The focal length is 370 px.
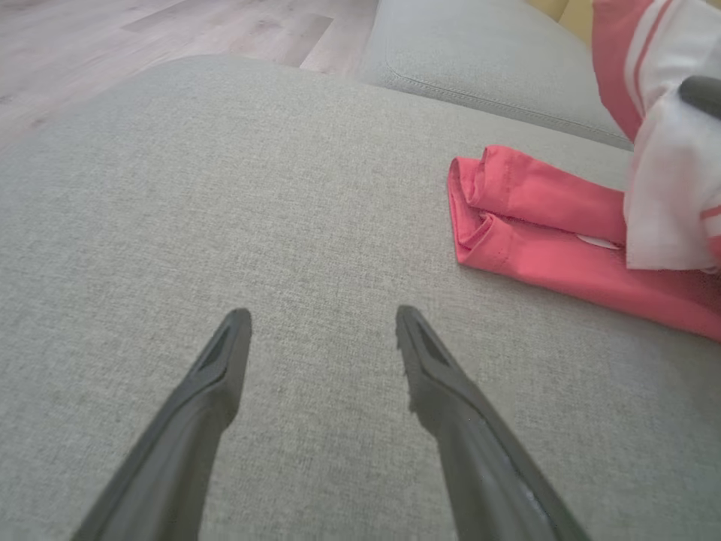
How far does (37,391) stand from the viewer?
0.122m

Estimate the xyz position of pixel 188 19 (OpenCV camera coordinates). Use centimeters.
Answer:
(-75.8, -111.6, 157.3)

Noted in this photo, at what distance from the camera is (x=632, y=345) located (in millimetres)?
195

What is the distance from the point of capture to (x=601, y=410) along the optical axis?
0.168 meters

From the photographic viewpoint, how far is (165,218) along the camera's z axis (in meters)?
0.187

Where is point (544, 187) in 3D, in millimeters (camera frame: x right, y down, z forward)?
(105, -48, 224)

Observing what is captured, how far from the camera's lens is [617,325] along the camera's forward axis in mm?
202

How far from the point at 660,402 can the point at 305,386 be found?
0.542 feet

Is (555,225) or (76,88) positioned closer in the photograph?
(555,225)

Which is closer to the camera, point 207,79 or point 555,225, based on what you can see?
point 555,225

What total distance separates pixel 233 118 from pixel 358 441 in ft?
0.809

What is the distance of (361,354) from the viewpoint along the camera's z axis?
0.160 metres

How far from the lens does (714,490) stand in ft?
0.515

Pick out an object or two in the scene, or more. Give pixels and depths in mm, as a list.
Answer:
- garment (547, 226): 229 mm

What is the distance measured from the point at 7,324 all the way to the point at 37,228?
5.9 cm

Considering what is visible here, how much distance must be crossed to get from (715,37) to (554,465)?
7.79 inches

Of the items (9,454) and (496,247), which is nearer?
(9,454)

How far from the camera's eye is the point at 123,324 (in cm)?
14.5
